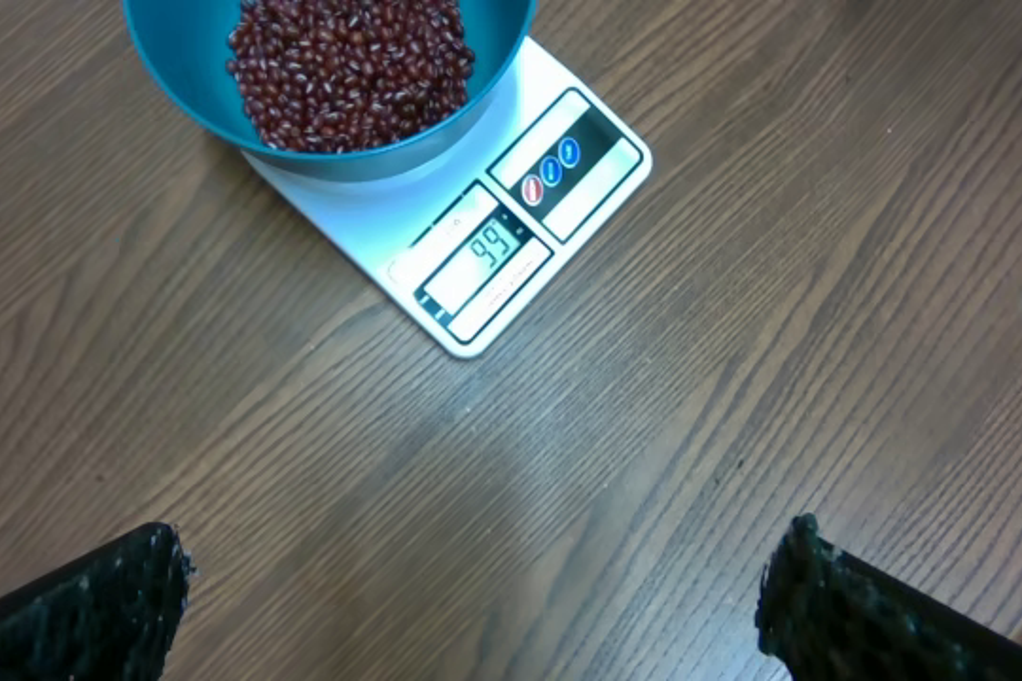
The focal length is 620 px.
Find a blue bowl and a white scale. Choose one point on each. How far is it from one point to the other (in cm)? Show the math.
Blue bowl: at (182, 29), depth ≈ 26.8 cm
White scale: at (464, 229), depth ≈ 31.3 cm
Difference across the image ≈ 14.7 cm
Depth difference = 31.3 - 26.8 = 4.5 cm
Total distance = √(difference across the image² + depth difference²) = √(14.7² + 4.5²) = 15.4 cm
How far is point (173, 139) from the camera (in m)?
0.338
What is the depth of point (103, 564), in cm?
7.7
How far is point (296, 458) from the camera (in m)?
0.313
